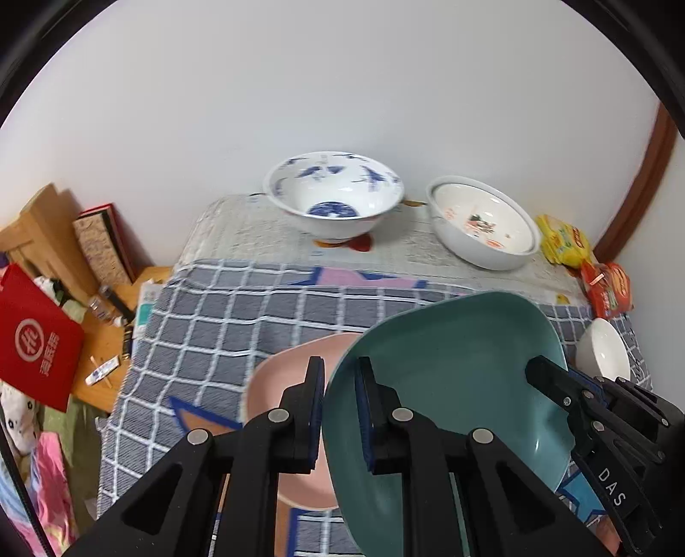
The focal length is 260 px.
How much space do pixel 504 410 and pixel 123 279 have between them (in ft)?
2.455

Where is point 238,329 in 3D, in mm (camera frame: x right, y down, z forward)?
(-107, 33, 265)

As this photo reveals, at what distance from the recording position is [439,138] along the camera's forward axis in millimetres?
348

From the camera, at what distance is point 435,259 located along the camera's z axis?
1.173 ft

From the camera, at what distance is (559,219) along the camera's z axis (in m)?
0.435

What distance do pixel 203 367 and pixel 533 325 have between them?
11.02 inches

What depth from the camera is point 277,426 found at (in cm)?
7.3

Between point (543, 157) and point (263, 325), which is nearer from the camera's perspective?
point (263, 325)

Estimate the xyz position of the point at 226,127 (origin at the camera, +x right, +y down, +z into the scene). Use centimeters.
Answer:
(-18.0, -27.4, 33.0)

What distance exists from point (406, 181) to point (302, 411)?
0.431m

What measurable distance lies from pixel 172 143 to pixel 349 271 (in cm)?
38.7

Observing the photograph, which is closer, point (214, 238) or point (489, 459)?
point (489, 459)

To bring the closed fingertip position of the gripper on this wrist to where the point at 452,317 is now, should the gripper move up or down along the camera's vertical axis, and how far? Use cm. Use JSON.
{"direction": "up", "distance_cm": 2.4}

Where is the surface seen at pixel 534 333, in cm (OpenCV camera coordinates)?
(11.8, 2.1, 12.5)

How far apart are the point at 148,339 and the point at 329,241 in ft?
0.895

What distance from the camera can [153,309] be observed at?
10.53 inches

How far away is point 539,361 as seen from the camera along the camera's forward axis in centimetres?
12.0

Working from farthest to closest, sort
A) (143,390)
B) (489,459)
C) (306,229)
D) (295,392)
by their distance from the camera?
(306,229), (143,390), (295,392), (489,459)

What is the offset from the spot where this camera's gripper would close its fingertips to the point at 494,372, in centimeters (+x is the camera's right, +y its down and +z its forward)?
(9.7, 1.1, 0.8)

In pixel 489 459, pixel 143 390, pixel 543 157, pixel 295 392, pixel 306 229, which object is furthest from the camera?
pixel 543 157

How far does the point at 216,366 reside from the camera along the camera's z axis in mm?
237

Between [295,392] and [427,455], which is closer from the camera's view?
[427,455]

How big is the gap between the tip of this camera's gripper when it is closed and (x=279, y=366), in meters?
0.112

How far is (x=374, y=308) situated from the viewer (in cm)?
28.0

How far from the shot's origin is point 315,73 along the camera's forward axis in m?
0.273

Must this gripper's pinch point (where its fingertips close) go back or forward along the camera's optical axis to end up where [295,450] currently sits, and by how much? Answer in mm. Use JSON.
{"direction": "back", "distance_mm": 63}

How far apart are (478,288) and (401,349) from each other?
239 millimetres
